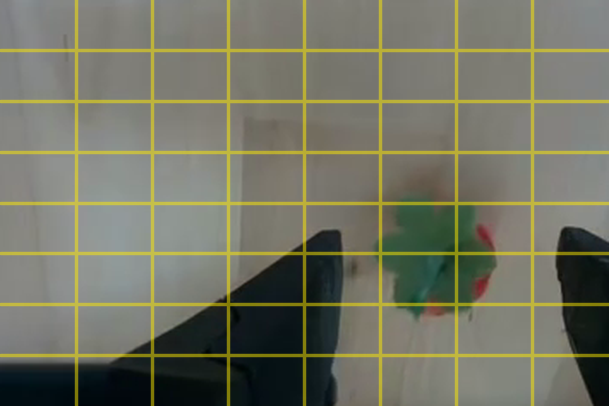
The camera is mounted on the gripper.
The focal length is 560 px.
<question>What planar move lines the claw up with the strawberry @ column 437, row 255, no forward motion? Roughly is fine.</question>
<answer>right by 0 cm, down by 1 cm</answer>
